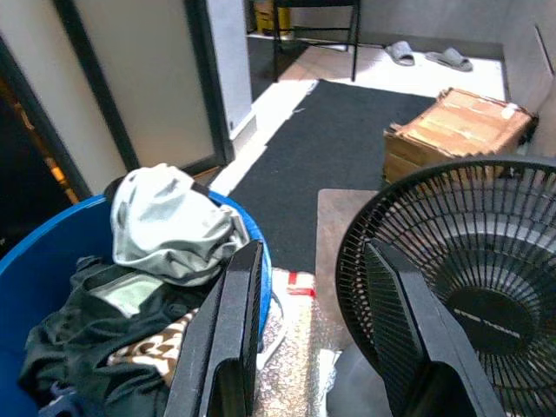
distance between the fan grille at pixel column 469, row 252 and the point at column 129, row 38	881 mm
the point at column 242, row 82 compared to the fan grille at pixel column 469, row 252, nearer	the fan grille at pixel column 469, row 252
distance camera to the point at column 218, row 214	399 mm
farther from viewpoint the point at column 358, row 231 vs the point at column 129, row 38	the point at column 129, row 38
